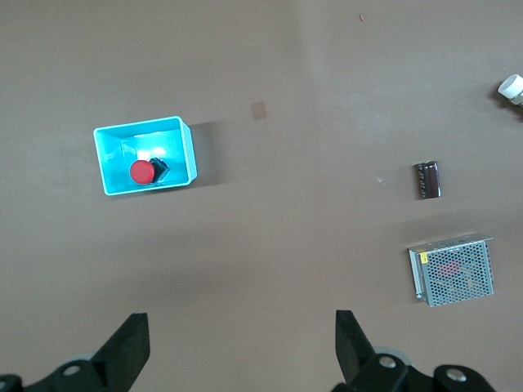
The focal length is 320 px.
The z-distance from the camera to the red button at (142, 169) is 495 mm.
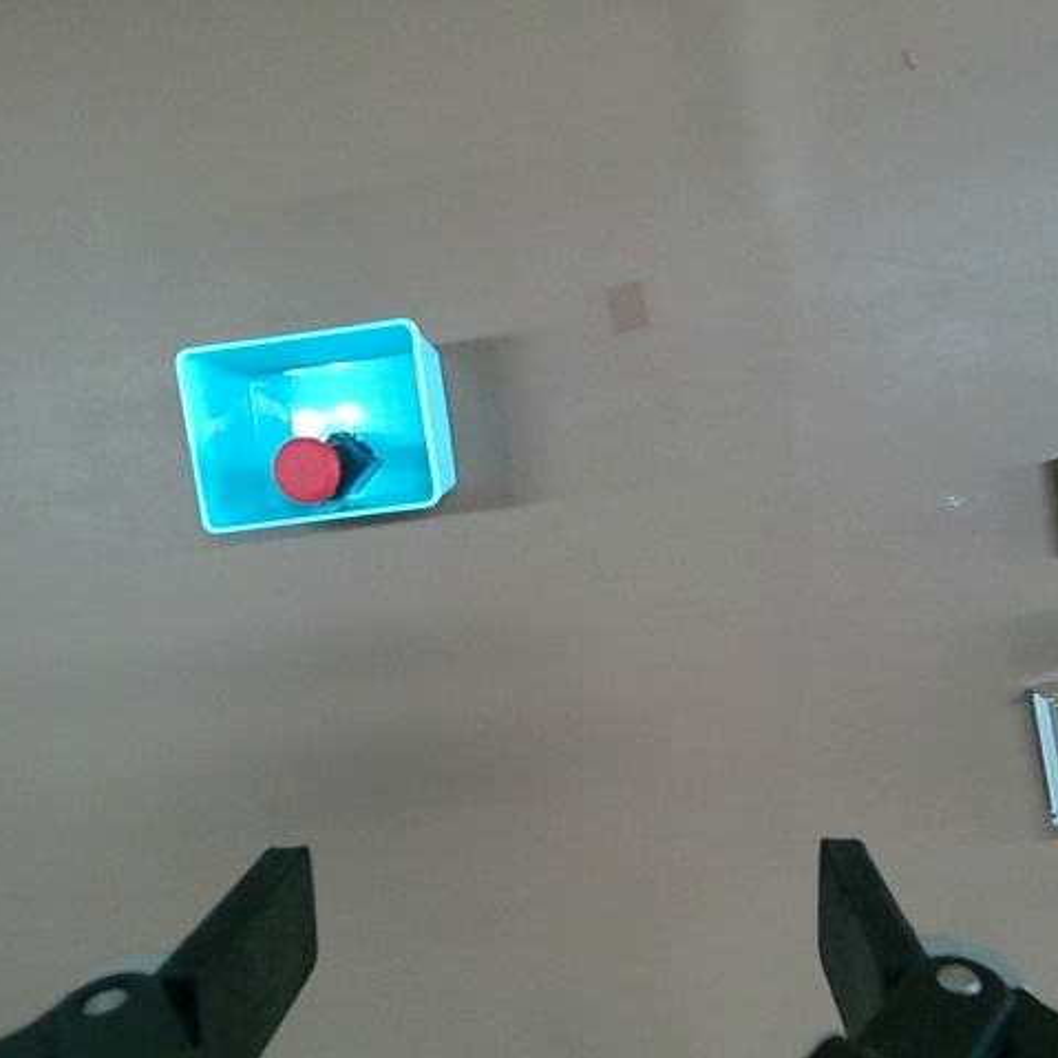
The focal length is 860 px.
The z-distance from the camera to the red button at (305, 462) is 490 mm.
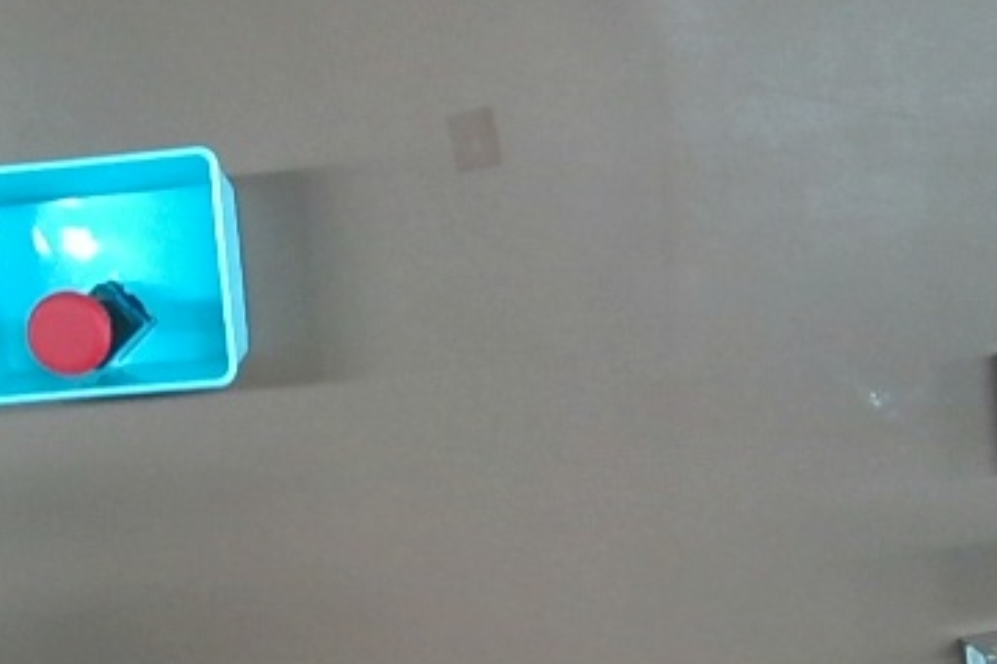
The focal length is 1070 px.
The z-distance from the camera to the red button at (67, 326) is 482 mm.
